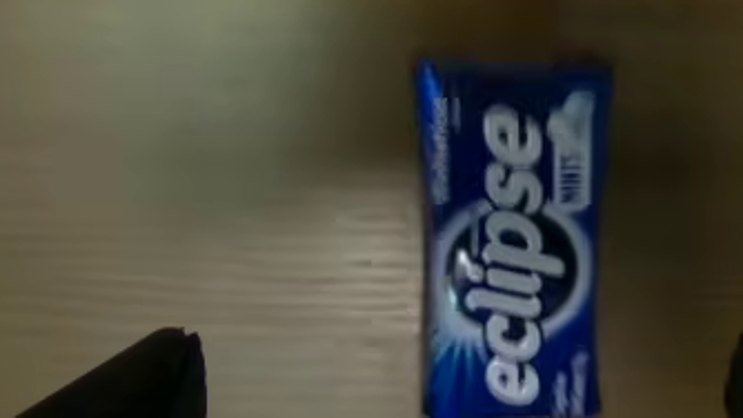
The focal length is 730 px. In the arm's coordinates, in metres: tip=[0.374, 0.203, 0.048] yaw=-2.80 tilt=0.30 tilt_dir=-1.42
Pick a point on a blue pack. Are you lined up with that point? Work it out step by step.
Blue pack: at (510, 116)
Where the gripper would land: (466, 235)
Error right in the image ≈ 0.007 m
Error up in the image ≈ 0.023 m
Image right, in the arm's axes = (cos(yaw), sin(yaw)) = (cos(-2.80), sin(-2.80)) = (-0.942, -0.335)
Image up, in the arm's axes = (-sin(yaw), cos(yaw)) = (0.335, -0.942)
Move = error right × image right + error up × image up = 0.007 × (-0.942, -0.335) + 0.023 × (0.335, -0.942) = (0.001, -0.024) m
Target = tip + move = (0.374, 0.203) + (0.001, -0.024) = (0.375, 0.179) m
Distance to move = √(0.001² + (-0.024)²) = 0.024 m
Lined up (within 0.02 m)? 0.024 ≥ 0.02, so no
